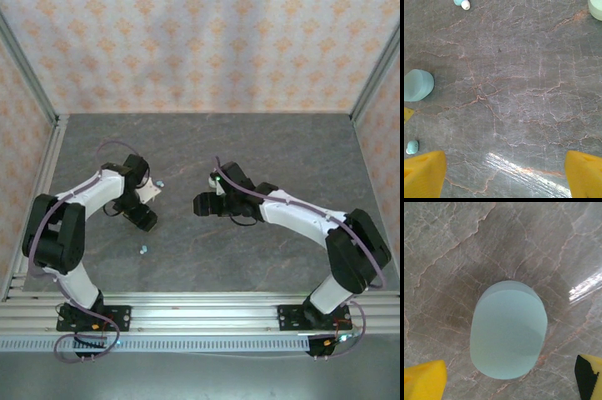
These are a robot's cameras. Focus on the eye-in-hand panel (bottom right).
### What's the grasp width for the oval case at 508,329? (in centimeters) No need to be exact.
4 cm

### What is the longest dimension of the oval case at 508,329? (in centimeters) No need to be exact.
6 cm

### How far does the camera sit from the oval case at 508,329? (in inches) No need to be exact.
3 in

